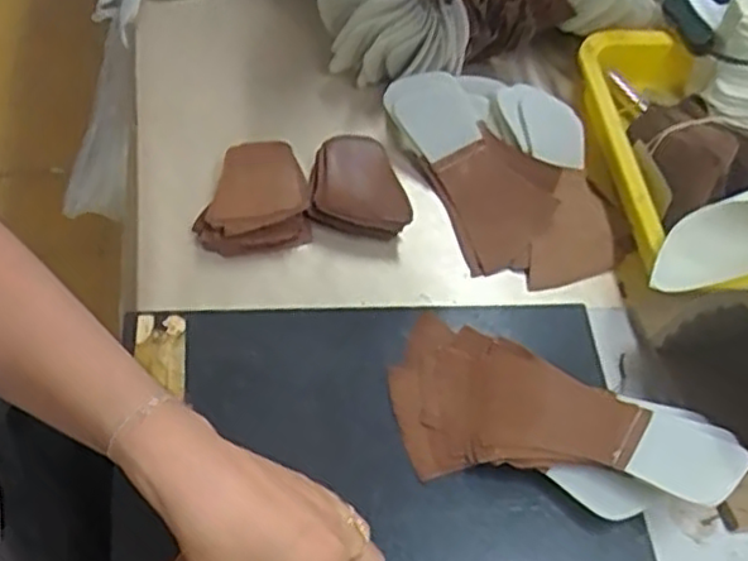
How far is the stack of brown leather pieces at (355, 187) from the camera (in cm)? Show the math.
Endpoints: (308, 209), (412, 209)
Real size ≈ 7.7 cm
Size in the image = 412 - 308 = 104 px
Focal length ≈ 780 px
Distance = focal length * real size / size in the image = 780 * 7.7 / 104 = 57.8 cm
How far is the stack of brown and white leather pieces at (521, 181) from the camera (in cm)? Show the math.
Endpoints: (443, 72), (551, 289)
Real size ≈ 18.0 cm
Size in the image = sqrt((551 - 443)^2 + (289 - 72)^2) = 242 px
Distance = focal length * real size / size in the image = 780 * 18.0 / 242 = 58.0 cm
